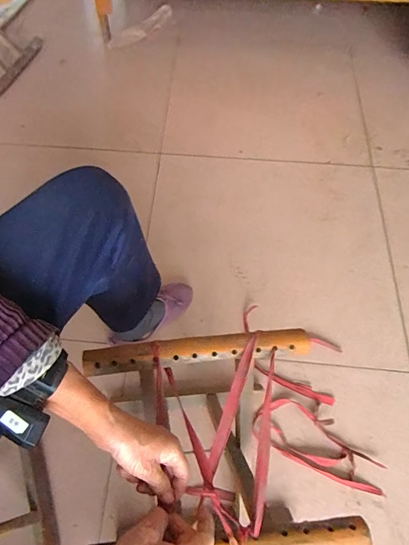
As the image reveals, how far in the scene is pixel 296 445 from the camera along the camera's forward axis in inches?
29.18

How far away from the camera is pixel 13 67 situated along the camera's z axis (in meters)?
1.282

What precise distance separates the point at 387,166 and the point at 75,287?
40.60 inches

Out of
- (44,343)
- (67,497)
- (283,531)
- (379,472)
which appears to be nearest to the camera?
(44,343)

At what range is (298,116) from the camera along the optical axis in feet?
4.126

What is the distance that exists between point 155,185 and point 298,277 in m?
0.453

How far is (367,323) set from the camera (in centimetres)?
89.2

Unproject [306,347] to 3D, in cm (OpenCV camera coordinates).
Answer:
(13.6, 10.5, 53.4)

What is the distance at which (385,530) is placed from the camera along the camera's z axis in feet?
2.238

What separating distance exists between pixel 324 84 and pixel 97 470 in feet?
4.265

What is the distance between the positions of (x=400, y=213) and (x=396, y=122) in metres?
0.392

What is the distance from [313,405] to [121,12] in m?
1.719

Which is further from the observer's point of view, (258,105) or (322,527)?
(258,105)

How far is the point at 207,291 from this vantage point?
0.899 m

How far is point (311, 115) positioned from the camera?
126.2 centimetres

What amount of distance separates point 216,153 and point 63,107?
1.760ft

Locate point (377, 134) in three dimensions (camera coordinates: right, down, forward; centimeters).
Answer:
(50.3, -40.2, 124.2)

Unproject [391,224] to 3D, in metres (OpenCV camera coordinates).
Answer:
(0.471, -0.116, 1.056)

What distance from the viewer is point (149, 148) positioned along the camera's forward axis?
1140mm

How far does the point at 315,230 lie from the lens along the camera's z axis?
102.4 cm

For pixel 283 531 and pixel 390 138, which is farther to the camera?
pixel 390 138

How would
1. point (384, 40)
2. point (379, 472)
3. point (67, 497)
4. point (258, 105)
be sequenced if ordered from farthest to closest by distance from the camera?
1. point (384, 40)
2. point (258, 105)
3. point (379, 472)
4. point (67, 497)

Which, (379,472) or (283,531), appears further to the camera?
(379,472)
